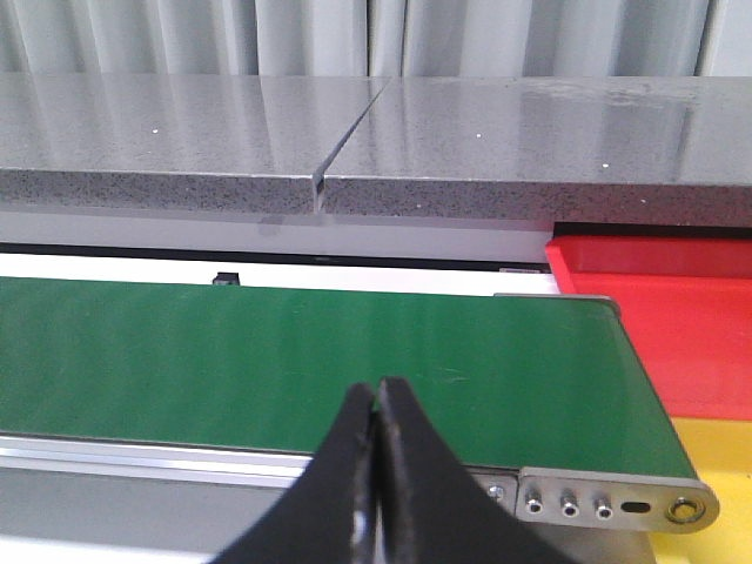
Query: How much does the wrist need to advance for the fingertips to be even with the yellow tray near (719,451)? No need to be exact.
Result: Still 18 cm.
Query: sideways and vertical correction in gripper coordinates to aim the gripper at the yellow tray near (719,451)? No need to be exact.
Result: You'd move 19 cm right and 14 cm down.
